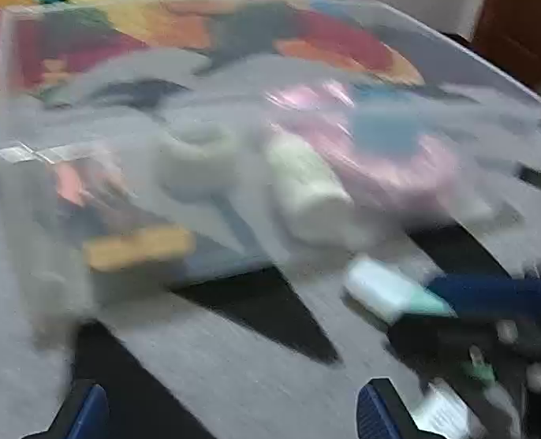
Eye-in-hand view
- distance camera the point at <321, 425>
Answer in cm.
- 15.0 cm
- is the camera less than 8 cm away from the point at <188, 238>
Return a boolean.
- False
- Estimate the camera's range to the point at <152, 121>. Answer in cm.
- 28.5 cm
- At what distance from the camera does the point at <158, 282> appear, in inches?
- 7.1 in
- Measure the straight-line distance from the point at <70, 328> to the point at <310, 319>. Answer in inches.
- 3.6 in
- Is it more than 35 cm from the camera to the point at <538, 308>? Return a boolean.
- False
